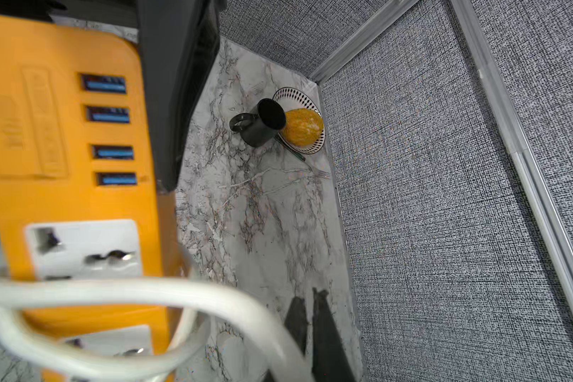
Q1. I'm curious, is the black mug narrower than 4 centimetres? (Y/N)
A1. N

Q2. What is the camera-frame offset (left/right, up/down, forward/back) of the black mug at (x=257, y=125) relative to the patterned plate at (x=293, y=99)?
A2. 6.9 centimetres to the left / 11.4 centimetres down / 19.8 centimetres back

